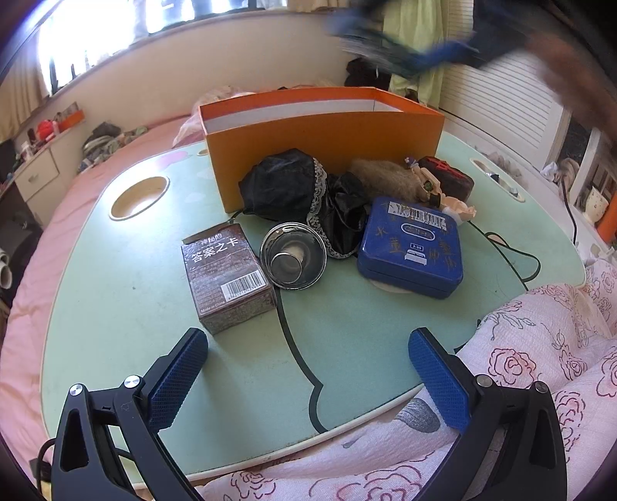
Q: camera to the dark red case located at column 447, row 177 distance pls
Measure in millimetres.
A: 176 millimetres
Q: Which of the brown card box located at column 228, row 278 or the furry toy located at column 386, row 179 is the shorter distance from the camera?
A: The brown card box
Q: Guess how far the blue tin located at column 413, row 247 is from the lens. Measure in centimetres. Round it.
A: 12 centimetres
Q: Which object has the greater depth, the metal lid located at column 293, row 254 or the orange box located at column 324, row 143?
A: The orange box
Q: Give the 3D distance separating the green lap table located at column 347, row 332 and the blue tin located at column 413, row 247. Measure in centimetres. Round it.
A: 6 centimetres
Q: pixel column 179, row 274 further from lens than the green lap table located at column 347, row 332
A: Yes
